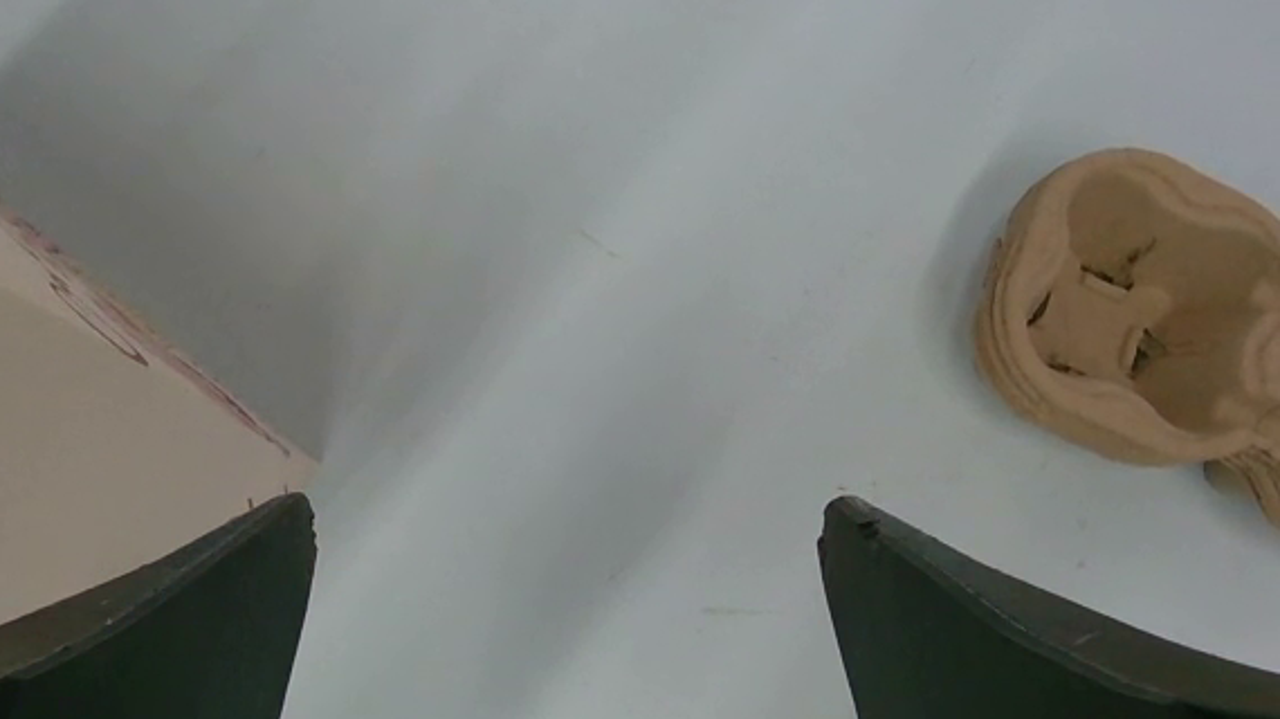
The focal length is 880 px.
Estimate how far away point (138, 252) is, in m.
0.356
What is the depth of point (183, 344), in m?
0.351
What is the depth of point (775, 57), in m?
0.382
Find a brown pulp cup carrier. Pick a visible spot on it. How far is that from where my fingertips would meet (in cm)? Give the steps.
Where the fingertips would meet: at (564, 515), depth ~ 14.9 cm
Brown pulp cup carrier: at (1128, 324), depth ~ 34.8 cm
Ahead = object depth - fingertip depth = 34.8 - 14.9 = 19.9 cm
Right of the fingertips ~ 22.4 cm
Down from the fingertips ~ -5.3 cm
Total distance = sqrt(ahead**2 + right**2 + down**2) = sqrt(19.9**2 + 22.4**2 + (-5.3)**2) = 30.4 cm
